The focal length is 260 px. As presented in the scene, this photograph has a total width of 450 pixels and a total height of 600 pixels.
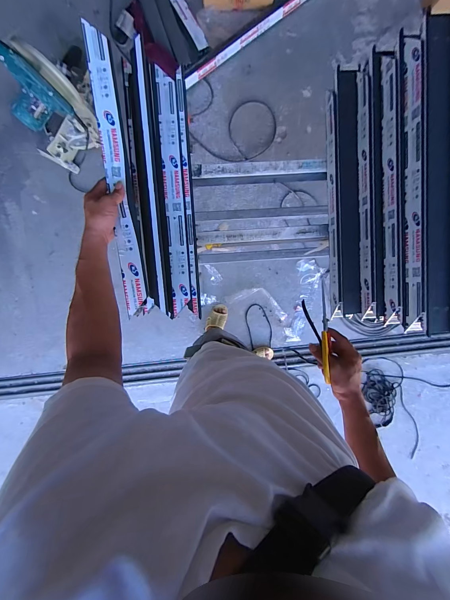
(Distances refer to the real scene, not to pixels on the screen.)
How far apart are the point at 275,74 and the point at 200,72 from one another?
1.309ft

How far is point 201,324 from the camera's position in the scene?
1.429 meters

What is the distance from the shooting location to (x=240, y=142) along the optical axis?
142.5 cm

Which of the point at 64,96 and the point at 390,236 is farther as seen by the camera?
the point at 64,96

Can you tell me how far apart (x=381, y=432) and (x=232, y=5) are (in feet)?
7.997

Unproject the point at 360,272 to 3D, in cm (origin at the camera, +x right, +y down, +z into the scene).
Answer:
(33.7, -6.7, 65.7)

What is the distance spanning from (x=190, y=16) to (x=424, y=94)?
4.615ft

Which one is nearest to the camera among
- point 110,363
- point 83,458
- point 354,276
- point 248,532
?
point 248,532

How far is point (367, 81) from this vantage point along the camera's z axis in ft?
1.982

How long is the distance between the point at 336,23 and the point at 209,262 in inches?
55.21

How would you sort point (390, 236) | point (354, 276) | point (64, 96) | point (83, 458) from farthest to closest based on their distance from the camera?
point (64, 96), point (354, 276), point (390, 236), point (83, 458)

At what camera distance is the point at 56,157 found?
1.262 meters

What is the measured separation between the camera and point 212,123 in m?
1.409

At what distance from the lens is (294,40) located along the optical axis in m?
1.399

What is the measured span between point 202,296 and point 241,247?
336 mm

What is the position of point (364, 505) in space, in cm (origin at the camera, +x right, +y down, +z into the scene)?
(12.3, 18.2, 22.5)

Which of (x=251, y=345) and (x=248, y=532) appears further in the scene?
(x=251, y=345)

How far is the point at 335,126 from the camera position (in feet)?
2.087

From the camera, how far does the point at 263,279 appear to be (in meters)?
1.442

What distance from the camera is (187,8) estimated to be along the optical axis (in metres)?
1.321

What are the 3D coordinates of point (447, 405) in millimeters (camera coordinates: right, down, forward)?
(1262, 601, 1486)

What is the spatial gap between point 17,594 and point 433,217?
70.7 centimetres

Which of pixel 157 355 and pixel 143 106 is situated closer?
pixel 143 106
